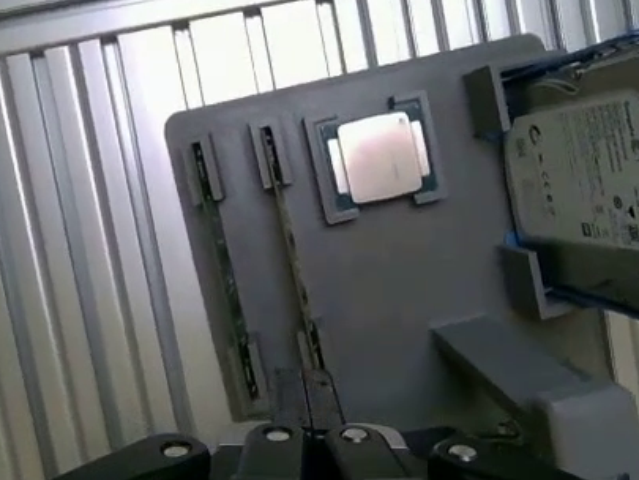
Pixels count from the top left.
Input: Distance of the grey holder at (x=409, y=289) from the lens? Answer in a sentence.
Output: The range from the camera to the grey holder at (x=409, y=289) is 34.2 cm.
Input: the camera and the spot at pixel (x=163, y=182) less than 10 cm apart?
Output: no
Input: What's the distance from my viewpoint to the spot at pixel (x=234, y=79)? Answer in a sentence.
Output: Seen from the camera, the spot at pixel (x=234, y=79) lies at a depth of 33.0 cm.
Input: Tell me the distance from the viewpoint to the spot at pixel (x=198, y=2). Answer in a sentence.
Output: The depth of the spot at pixel (x=198, y=2) is 32.4 cm.
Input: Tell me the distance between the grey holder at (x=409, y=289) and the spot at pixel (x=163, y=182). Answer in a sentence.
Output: The segment joining the grey holder at (x=409, y=289) and the spot at pixel (x=163, y=182) has a length of 14.5 cm.
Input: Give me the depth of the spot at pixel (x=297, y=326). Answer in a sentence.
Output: The range from the camera to the spot at pixel (x=297, y=326) is 33.6 cm.
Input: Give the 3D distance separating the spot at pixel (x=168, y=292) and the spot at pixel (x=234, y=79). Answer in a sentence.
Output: The spot at pixel (x=168, y=292) and the spot at pixel (x=234, y=79) sit about 12.2 cm from each other.
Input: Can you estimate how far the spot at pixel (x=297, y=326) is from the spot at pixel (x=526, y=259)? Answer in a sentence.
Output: As the crow flies, the spot at pixel (x=526, y=259) to the spot at pixel (x=297, y=326) is 11.9 cm.
